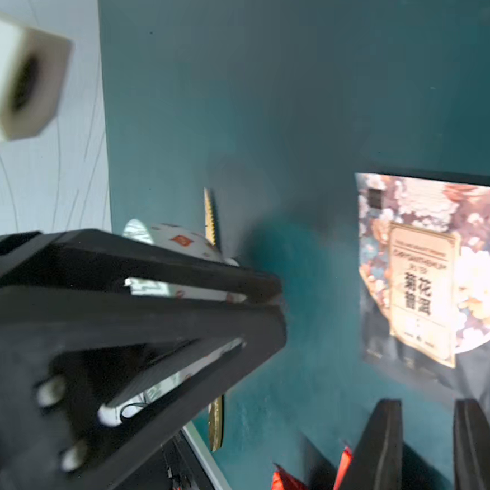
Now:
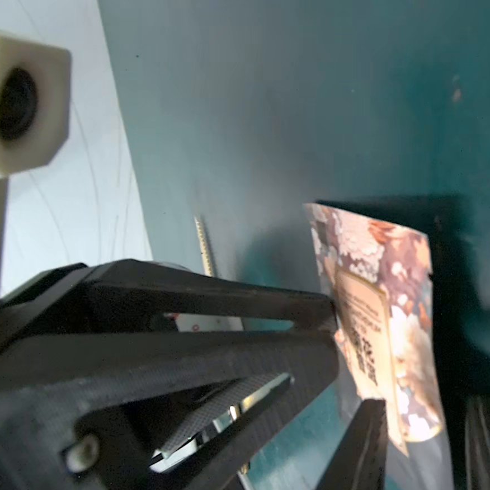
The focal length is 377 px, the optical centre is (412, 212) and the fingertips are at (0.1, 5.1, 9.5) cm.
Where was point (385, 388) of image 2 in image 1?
[440, 314]
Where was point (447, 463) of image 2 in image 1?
out of view
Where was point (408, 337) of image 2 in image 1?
[474, 269]
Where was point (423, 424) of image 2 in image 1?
[477, 334]
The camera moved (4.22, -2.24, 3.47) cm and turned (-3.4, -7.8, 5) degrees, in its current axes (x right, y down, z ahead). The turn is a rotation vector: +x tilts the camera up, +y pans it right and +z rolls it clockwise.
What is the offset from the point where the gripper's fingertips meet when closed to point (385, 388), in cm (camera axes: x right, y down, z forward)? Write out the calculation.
In image 1: (440, 314)
Lens distortion: small
Corrected for the turn = (440, 314) rotated by (3.4, 7.8, -5) degrees = (500, 287)
Shift in x = 500 − 385 = 115 px
Pixels from centre = 500 − 412 = 88 px
Depth = (focal length × move right − pixels from centre × move ahead) / shift = (377 × 4.22 − 88 × 3.47) / 115 = (1590.94 − 305.36) / 115 = 1285.58 / 115 = 11.2 cm
Right of the camera ≈ -0.8 cm
Down from the camera ≈ 4.9 cm
From the fingertips = (right, down, depth) − fingertips = (-0.8, 4.9, 11.2) − (0.1, 5.1, 9.5) = (-0.9, -0.2, 1.7) cm
Would closing now pinch that exact spot? no
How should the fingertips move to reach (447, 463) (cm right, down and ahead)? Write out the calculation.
In image 1: out of view, so can't triangulate
Depth by eye ≈ 10.0 cm
Right of the camera ≈ 0.9 cm
Down from the camera ≈ 6.2 cm
From the fingertips = (right, down, depth) − fingertips = (0.9, 6.2, 10.0) − (0.1, 5.1, 9.5) = (0.8, 1.1, 0.5) cm
Would closing now pinch that exact spot? maybe
